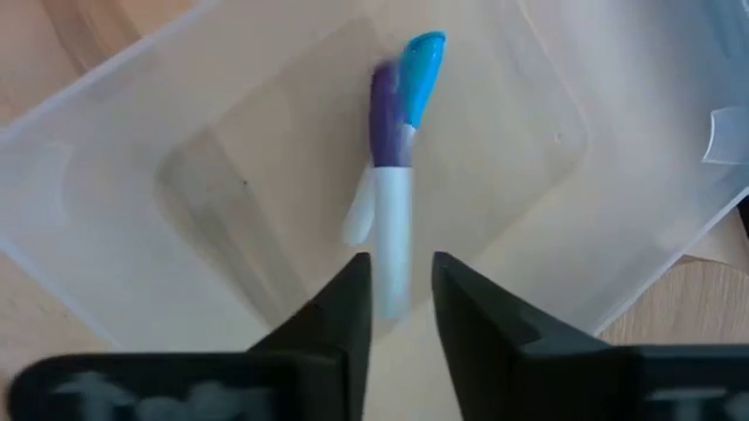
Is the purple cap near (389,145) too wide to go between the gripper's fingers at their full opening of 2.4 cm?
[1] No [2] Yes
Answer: 1
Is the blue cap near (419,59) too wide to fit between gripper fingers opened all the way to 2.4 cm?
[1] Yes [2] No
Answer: 2
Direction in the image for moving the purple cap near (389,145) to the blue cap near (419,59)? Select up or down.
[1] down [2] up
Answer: 2
